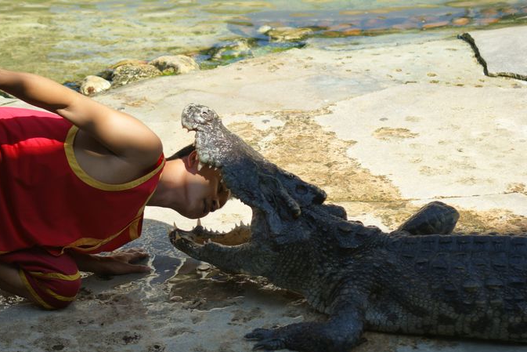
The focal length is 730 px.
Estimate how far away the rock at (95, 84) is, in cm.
641.0
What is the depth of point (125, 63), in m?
7.00
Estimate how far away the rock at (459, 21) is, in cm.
846.1
